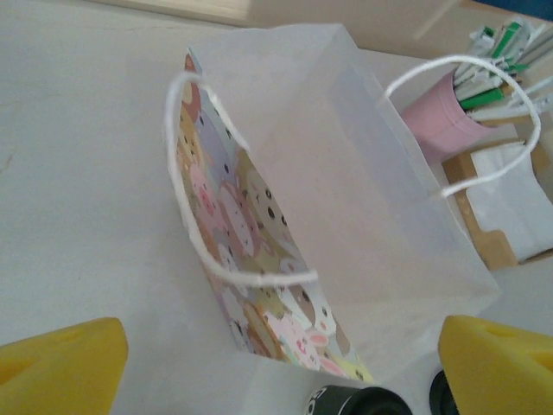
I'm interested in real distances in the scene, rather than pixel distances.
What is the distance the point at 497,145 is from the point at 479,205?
0.140 metres

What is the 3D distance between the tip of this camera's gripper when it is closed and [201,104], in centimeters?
15.9

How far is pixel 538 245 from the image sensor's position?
60.3 cm

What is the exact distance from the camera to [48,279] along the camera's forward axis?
1.164 feet

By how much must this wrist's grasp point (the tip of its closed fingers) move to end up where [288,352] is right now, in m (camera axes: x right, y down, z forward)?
(0.007, 0.075, 0.164)

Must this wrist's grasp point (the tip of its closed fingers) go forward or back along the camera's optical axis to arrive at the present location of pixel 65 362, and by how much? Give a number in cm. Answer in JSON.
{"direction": "back", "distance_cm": 2.4}

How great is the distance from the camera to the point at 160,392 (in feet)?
1.181

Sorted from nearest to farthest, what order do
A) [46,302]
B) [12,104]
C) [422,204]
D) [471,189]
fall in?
[422,204] < [46,302] < [12,104] < [471,189]

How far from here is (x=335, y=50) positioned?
0.794ft

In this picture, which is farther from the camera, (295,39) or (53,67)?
(53,67)

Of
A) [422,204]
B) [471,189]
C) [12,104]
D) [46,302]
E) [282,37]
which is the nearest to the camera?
[282,37]

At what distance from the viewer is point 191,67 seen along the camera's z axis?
0.205 metres

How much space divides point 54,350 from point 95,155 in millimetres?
391

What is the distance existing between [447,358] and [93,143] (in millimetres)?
437

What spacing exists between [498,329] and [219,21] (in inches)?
23.30

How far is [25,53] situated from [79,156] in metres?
0.151

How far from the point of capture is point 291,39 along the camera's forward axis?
227 millimetres

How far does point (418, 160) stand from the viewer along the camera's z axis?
0.245 m

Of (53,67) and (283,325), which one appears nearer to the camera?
(283,325)

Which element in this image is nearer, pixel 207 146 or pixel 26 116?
pixel 207 146

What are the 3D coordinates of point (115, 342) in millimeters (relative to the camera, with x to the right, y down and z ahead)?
(-43, 36, 89)

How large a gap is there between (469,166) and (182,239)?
47.6cm

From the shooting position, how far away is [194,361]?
0.380 meters

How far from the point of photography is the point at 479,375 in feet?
0.254

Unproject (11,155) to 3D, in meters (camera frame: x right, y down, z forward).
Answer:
(-0.298, -0.058, 0.378)

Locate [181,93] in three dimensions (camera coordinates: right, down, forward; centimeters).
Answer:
(-6.4, -7.7, 23.0)

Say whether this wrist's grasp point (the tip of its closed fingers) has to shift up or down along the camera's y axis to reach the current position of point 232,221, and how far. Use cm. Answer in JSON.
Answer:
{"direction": "up", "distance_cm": 2.4}
